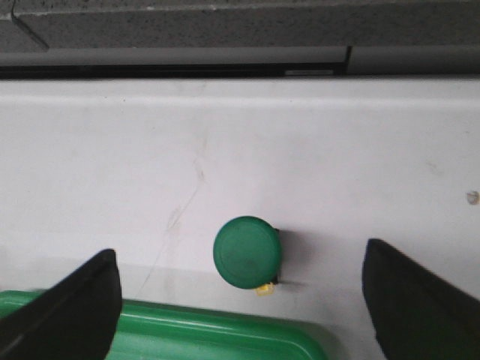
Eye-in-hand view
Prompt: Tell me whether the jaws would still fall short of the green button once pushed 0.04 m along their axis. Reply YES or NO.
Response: YES.

